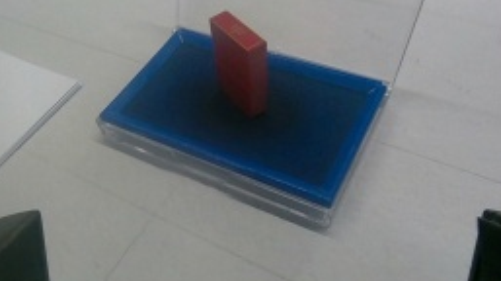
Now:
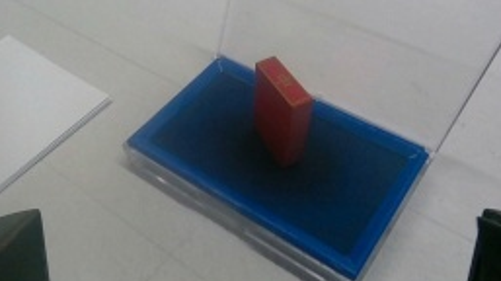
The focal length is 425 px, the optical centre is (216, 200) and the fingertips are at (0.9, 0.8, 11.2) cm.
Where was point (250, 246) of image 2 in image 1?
[230, 196]
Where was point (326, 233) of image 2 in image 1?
[298, 169]
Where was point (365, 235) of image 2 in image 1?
[335, 165]
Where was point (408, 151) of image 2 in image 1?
[366, 86]
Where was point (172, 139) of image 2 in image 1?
[142, 108]
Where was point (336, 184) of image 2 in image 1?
[302, 125]
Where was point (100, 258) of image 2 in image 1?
[87, 227]
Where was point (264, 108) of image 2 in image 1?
[223, 62]
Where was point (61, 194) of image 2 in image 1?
[43, 175]
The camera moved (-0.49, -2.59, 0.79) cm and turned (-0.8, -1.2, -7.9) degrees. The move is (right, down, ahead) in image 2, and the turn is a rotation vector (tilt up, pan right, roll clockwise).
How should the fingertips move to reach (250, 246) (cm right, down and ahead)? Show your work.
In image 1: (230, 196)
Lens distortion: small
Corrected for the turn = (230, 196) rotated by (0.8, 1.2, 7.9) degrees = (240, 193)
Shift in y = 193 - 246 = -53 px
Pixels from centre = 193 - 200 = -7 px
Depth = (focal length * move down - pixels from centre * move ahead) / shift = (425 * (-2.59) - (-7) * 0.79) / (-53) = (-1100.75 - (-5.53)) / (-53) = -1095.22 / (-53) = 20.7 cm
Right of the camera = (x - centre x) * depth / focal length = (250 - 216) * 20.7 / 425 = 1.7 cm
Down from the camera = (y - centre y) * depth / focal length = (246 - 200) * 20.7 / 425 = 2.2 cm
Offset = (right, down, depth) - fingertips = (1.7, 2.2, 20.7) - (0.9, 0.8, 11.2) = (0.8, 1.4, 9.5) cm
Is that point where the fingertips would close? no
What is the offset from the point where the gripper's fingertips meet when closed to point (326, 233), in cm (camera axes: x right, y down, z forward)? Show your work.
In image 1: (298, 169)
Lens distortion: small
Corrected for the turn = (298, 169) rotated by (0.8, 1.2, 7.9) degrees = (311, 175)
Shift in y = 175 - 233 = -58 px
Pixels from centre = 175 - 200 = -25 px
Depth = (focal length * move down - pixels from centre * move ahead) / shift = (425 * (-2.59) - (-25) * 0.79) / (-58) = (-1100.75 - (-19.75)) / (-58) = -1081 / (-58) = 18.6 cm
Right of the camera = (x - centre x) * depth / focal length = (326 - 216) * 18.6 / 425 = 4.8 cm
Down from the camera = (y - centre y) * depth / focal length = (233 - 200) * 18.6 / 425 = 1.4 cm
Offset = (right, down, depth) - fingertips = (4.8, 1.4, 18.6) - (0.9, 0.8, 11.2) = (3.9, 0.6, 7.4) cm
Is that point where the fingertips would close? no
